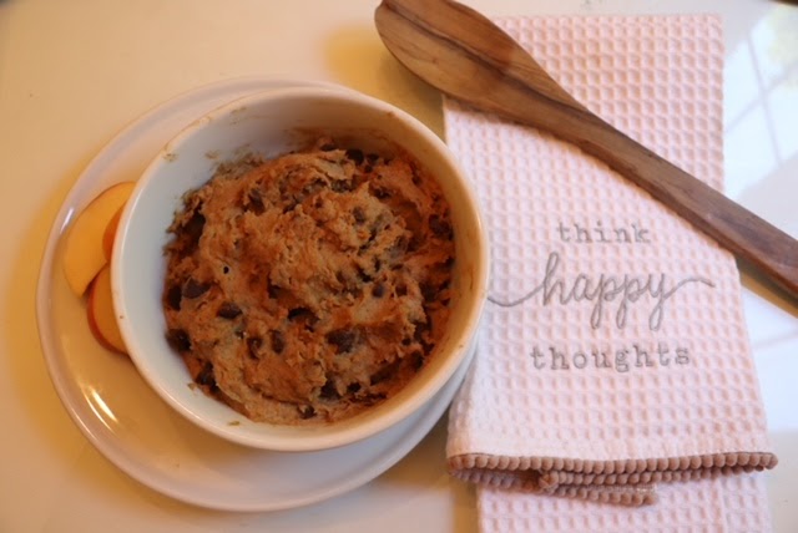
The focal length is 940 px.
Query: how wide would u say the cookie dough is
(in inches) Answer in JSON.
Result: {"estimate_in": 4.6}
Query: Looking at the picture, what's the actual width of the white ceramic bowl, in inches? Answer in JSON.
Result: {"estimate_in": 5.9}
